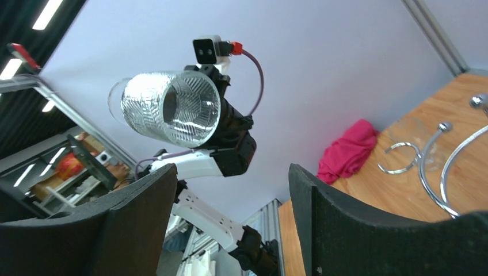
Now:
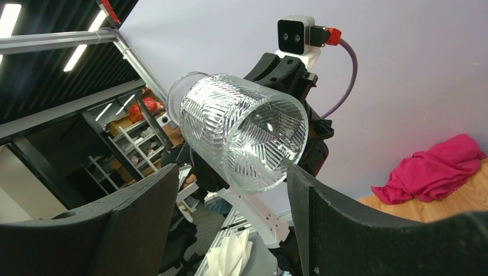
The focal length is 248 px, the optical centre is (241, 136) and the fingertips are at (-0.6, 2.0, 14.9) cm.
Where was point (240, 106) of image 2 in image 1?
[167, 82]
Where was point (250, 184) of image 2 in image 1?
[188, 142]
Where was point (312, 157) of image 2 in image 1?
[243, 148]
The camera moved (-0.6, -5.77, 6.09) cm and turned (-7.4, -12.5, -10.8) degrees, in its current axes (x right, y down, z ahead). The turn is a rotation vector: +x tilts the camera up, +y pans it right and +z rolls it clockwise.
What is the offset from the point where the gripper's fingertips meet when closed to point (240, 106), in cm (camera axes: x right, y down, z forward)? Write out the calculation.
Same point in image 1: (167, 82)
Lens distortion: small
Without the rotation = (167, 82) rotated by (7.4, 12.5, 10.8) degrees = (235, 42)
Disparity in y = 42 - 106 = -64 px
Pixels from centre = 42 - 136 = -94 px
Depth = (focal length * move down - pixels from centre * move ahead) / disparity = (248 * (-5.77) - (-94) * 6.09) / (-64) = (-1430.96 - (-572.46)) / (-64) = -858.5 / (-64) = 13.4 cm
Right of the camera = (x - centre x) * depth / focal length = (240 - 241) * 13.4 / 248 = -0.1 cm
Down from the camera = (y - centre y) * depth / focal length = (106 - 136) * 13.4 / 248 = -1.6 cm
Offset = (right, down, depth) - fingertips = (-0.1, -1.6, 13.4) - (-0.6, 2.0, 14.9) = (0.5, -3.6, -1.5) cm
Would closing now pinch that exact spot? no
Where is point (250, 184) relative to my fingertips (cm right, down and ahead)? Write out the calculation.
Same point in image 1: (188, 142)
Lens distortion: small
Without the rotation = (188, 142) rotated by (7.4, 12.5, 10.8) degrees = (245, 105)
Disparity in y = 105 - 184 = -79 px
Pixels from centre = 105 - 136 = -31 px
Depth = (focal length * move down - pixels from centre * move ahead) / disparity = (248 * (-5.77) - (-31) * 6.09) / (-79) = (-1430.96 - (-188.79)) / (-79) = -1242.17 / (-79) = 15.7 cm
Right of the camera = (x - centre x) * depth / focal length = (250 - 241) * 15.7 / 248 = 0.6 cm
Down from the camera = (y - centre y) * depth / focal length = (184 - 136) * 15.7 / 248 = 3.0 cm
Offset = (right, down, depth) - fingertips = (0.6, 3.0, 15.7) - (-0.6, 2.0, 14.9) = (1.2, 1.0, 0.8) cm
Would closing now pinch that exact spot? maybe
